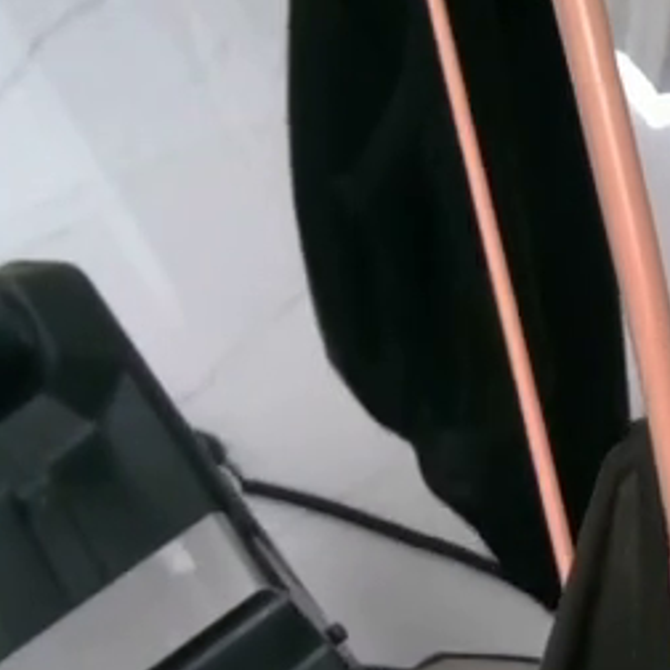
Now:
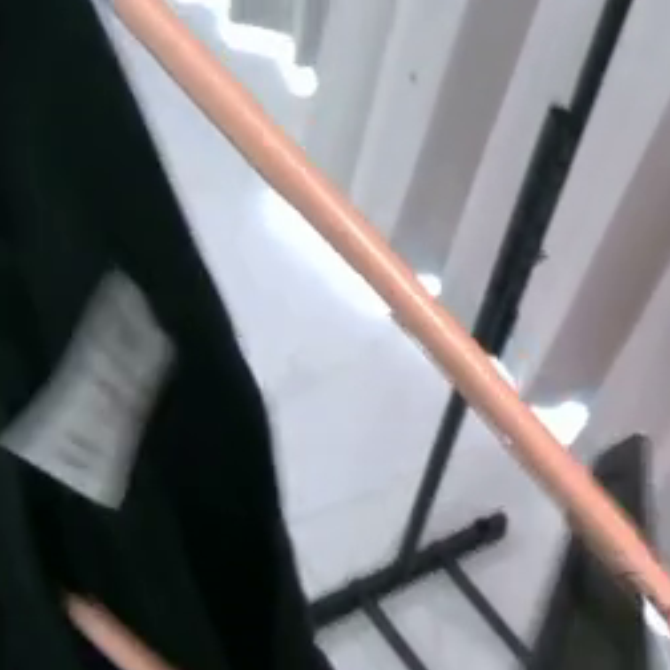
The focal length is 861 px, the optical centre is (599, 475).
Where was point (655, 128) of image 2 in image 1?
out of view
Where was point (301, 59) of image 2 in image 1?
out of view
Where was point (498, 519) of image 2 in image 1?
out of view
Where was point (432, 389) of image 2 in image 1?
out of view
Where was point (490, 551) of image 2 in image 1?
out of view
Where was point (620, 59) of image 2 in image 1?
out of view
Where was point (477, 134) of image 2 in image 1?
out of view
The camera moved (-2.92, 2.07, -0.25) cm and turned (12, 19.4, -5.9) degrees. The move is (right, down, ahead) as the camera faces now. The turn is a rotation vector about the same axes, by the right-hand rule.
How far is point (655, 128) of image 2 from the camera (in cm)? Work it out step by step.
Match in image 1: out of view, so can't triangulate
Depth ≈ 117.8 cm
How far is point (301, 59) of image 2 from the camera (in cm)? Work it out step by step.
Match in image 1: out of view, so can't triangulate
Depth ≈ 192.9 cm
